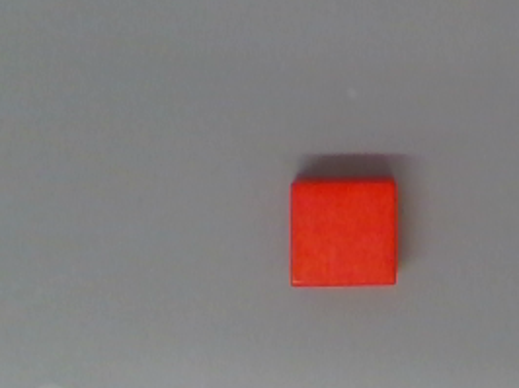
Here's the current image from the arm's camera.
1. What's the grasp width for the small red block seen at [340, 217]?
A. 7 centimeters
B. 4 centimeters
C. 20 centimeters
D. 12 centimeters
B. 4 centimeters
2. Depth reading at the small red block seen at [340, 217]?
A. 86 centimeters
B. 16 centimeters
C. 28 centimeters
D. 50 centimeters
D. 50 centimeters
